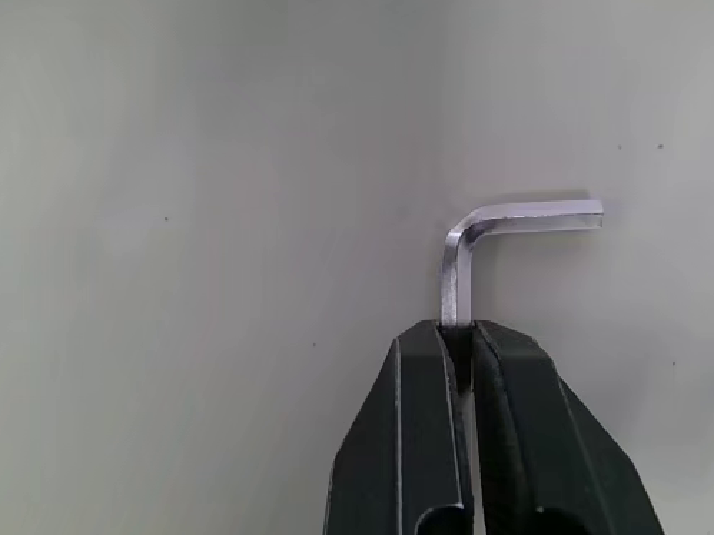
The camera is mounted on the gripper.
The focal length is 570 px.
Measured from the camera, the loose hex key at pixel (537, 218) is 101 mm away.
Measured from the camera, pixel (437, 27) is 104 mm away.
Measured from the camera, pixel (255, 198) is 106 mm away.
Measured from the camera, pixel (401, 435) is 65 mm away.
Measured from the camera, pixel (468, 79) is 103 mm away.
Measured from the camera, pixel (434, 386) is 72 mm away.
